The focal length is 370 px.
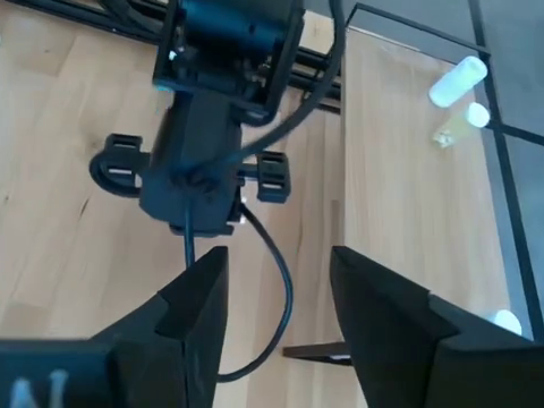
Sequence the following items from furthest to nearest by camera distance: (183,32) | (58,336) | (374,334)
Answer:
(58,336) → (183,32) → (374,334)

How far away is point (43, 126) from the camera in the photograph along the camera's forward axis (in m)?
0.458

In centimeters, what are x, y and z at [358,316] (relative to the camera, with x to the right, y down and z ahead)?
(2.0, 2.6, 8.8)

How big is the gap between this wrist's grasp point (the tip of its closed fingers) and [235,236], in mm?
389

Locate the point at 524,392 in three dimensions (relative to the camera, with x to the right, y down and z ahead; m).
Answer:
(0.030, 0.022, 0.046)

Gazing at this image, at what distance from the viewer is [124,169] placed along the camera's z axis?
12.38 inches

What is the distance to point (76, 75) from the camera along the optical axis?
0.500 metres

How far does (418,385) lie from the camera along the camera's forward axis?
6.6cm

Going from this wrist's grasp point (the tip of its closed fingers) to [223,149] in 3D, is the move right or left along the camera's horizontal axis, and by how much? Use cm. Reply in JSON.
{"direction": "left", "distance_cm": 3.1}

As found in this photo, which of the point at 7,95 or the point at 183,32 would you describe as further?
the point at 7,95

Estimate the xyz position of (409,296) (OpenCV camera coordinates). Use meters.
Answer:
(0.027, 0.018, 0.076)

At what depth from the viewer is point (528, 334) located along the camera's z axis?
1662mm

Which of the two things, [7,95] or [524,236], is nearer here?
[7,95]

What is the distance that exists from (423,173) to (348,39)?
0.203 meters

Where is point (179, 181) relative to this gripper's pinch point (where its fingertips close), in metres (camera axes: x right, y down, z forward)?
(-0.058, -0.031, 0.110)

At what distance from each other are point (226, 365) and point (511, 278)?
1.748 m

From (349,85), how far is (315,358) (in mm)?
345

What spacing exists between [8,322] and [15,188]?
0.158m

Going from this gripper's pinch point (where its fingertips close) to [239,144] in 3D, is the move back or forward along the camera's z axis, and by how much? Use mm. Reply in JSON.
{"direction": "forward", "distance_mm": 133}

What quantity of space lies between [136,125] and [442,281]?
0.431 m

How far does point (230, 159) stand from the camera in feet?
0.724

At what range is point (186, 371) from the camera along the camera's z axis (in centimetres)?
6.6

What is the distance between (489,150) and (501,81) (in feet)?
1.851

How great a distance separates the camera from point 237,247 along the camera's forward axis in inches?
19.29

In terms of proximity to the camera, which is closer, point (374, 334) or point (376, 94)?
point (374, 334)

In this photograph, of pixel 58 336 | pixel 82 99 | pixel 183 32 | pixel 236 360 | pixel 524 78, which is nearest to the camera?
pixel 183 32

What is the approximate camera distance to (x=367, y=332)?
0.274 feet
